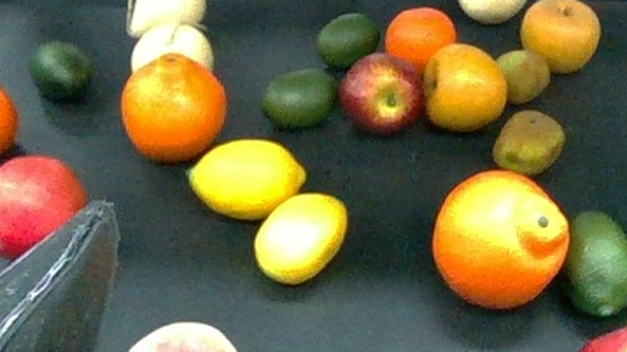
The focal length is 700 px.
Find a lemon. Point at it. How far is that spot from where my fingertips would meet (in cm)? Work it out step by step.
Where the fingertips would meet: pixel (393, 231), depth: about 10.0 cm
Lemon: pixel (303, 237), depth: about 53.7 cm
Forward = object depth - fingertip depth = 53.7 - 10.0 = 43.7 cm
Right of the fingertips: about -3.4 cm
Down from the fingertips: about 10.2 cm
Straight-line distance = sqrt(forward^2 + right^2 + down^2) = sqrt(43.7^2 + (-3.4)^2 + 10.2^2) = 45.0 cm
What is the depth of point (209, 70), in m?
0.746
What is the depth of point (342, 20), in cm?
83.2
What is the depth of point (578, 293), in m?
0.506
